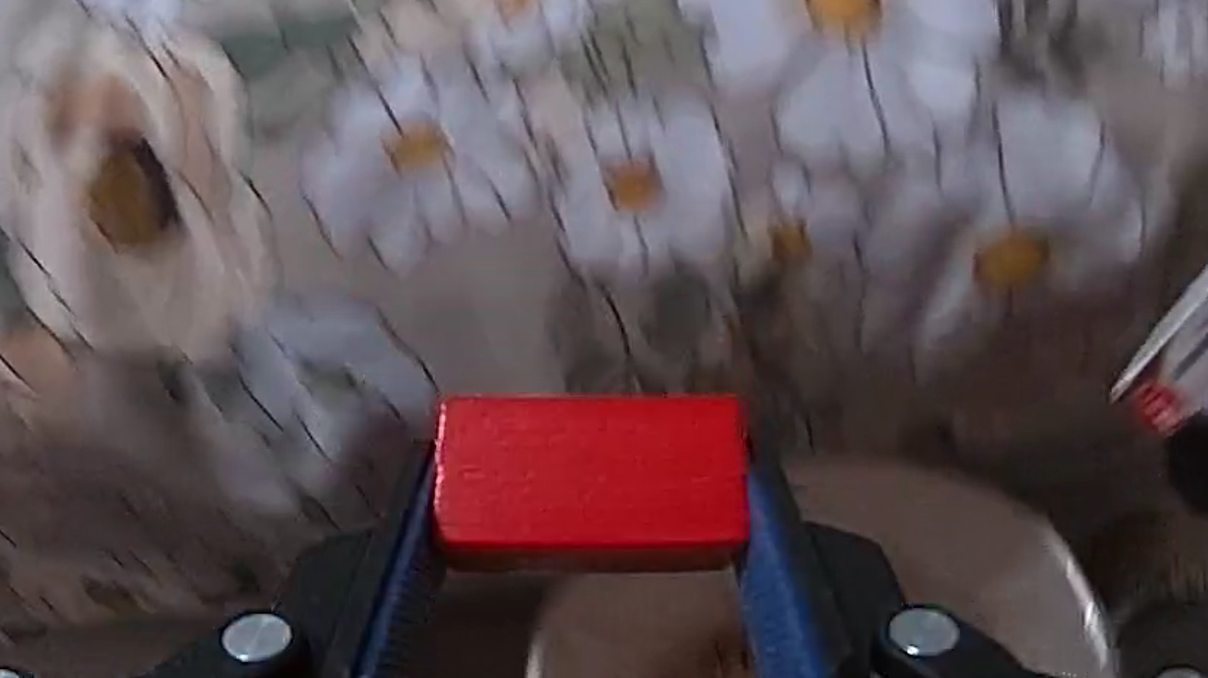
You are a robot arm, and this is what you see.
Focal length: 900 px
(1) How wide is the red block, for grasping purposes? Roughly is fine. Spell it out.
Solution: Two centimetres
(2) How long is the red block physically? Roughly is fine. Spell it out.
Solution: Four centimetres
